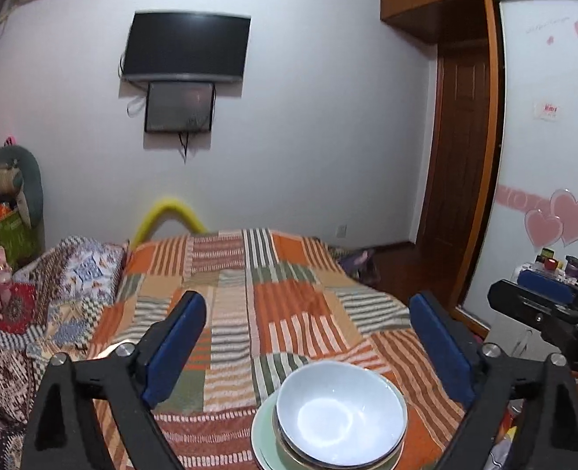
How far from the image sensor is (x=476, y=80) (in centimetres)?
152.1

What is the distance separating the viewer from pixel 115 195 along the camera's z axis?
1.377 metres

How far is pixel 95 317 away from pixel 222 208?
1193 millimetres

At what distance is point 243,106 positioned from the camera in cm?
150.9

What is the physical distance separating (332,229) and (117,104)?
1.759 meters

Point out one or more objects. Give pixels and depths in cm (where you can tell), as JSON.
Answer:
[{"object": "glossy white ceramic bowl", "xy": [340, 412], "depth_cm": 28.3}, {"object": "patchwork striped orange bedspread", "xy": [291, 312], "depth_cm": 56.3}, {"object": "pale green round plate", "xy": [274, 457]}]

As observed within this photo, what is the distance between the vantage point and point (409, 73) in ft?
6.159

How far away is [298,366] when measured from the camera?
1.354 feet

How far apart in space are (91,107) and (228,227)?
1.190 meters

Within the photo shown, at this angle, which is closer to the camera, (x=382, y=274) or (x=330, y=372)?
(x=330, y=372)

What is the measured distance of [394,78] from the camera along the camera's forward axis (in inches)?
72.26

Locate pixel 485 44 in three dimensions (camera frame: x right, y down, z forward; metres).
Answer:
(1.557, -1.519, 1.318)

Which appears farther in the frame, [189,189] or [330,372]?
[189,189]

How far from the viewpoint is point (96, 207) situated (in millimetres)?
1344

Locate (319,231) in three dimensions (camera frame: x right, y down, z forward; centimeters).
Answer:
(23.1, -2.5, 204.5)

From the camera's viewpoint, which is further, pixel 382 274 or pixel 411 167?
pixel 411 167

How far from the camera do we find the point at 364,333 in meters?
0.496

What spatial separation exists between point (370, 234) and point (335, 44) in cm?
157.9
